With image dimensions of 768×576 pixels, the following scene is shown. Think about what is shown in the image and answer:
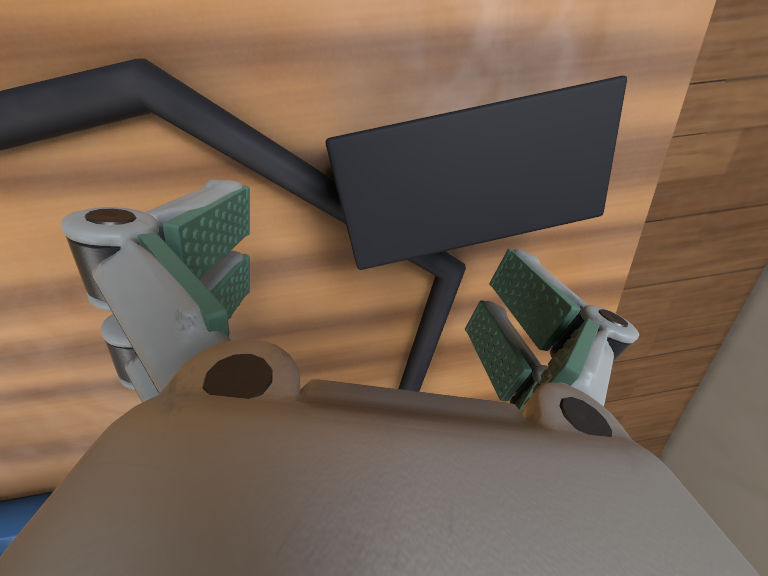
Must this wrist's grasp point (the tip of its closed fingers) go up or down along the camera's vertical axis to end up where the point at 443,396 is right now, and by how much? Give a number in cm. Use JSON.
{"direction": "down", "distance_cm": 2.8}

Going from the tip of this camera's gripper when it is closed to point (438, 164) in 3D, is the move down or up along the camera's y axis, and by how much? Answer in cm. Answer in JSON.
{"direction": "up", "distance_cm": 4.6}

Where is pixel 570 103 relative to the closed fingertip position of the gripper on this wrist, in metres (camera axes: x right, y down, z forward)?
(0.083, -0.069, -0.013)

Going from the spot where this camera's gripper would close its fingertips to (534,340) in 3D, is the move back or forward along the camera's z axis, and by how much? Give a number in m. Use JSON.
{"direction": "back", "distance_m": 0.028}

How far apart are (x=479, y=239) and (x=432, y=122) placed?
2.27 inches

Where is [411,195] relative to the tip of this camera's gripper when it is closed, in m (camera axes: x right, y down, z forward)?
(0.016, -0.034, -0.005)

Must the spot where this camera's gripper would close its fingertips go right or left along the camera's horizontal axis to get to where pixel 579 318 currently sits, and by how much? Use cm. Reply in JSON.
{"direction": "right", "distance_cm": 6.8}

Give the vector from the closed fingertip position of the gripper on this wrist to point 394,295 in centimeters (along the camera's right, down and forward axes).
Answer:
(1.1, 1.4, 7.4)

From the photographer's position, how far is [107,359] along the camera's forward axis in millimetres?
198

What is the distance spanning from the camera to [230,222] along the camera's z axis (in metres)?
0.10

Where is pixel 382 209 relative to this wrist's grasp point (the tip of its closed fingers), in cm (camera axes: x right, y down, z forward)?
(0.3, -2.7, -0.3)

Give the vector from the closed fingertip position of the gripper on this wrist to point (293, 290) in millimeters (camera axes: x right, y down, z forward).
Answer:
(-60, 10, 63)

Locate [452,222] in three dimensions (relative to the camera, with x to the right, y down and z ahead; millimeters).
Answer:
(33, -32, 132)

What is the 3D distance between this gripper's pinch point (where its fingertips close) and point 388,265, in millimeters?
64

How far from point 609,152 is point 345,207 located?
0.409 feet

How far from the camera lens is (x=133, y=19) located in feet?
0.41

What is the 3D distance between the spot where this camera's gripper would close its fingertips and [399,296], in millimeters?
78

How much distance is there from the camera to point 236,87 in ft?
0.46

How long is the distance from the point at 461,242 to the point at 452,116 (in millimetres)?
55

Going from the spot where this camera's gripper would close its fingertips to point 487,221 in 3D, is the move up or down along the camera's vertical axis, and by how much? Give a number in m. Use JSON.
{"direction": "up", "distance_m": 0.024}
